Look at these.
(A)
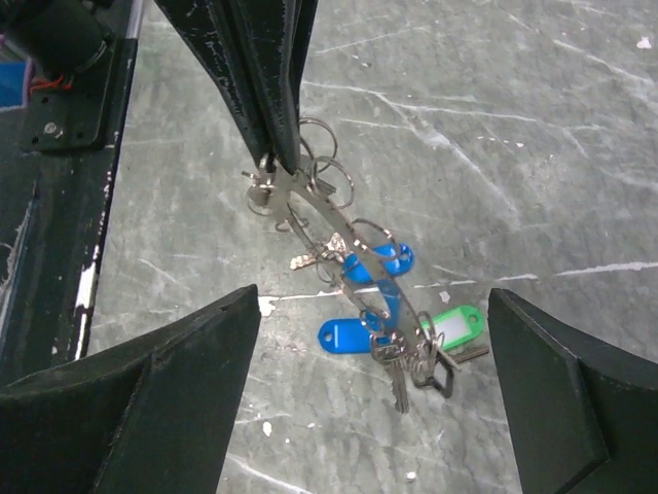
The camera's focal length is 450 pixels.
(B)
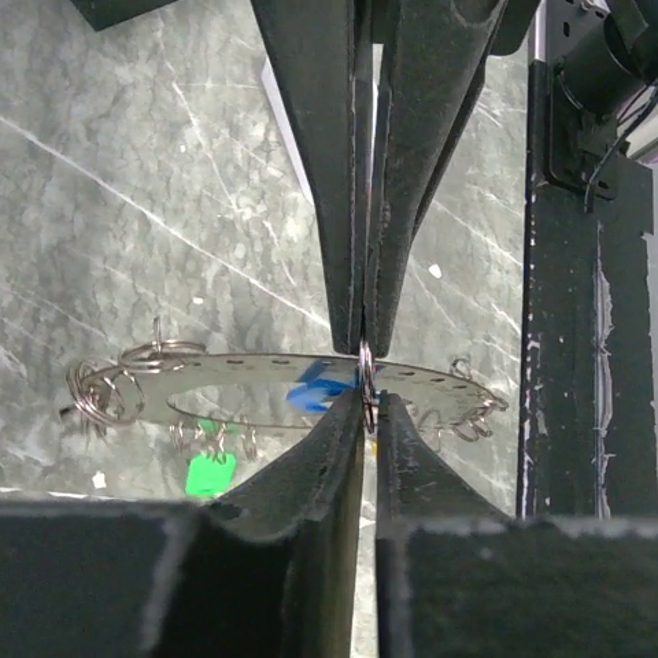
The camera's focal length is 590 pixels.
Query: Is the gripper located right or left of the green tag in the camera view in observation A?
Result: Left
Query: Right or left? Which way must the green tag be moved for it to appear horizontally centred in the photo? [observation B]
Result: Right
